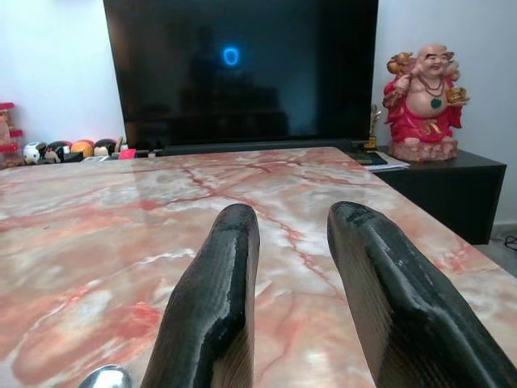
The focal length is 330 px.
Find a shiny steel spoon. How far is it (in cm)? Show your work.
Position in the image: (110, 376)
Edge pixels: (88, 376), (129, 376)
Apparent span = 129 - 88 = 41 px
Real span ~ 2.4 cm
Depth = focal length * real span / apparent span = 330 * 2.4 / 41 = 19.3 cm
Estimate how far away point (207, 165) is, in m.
0.76
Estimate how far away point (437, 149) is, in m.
1.33
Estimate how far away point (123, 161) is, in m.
0.85
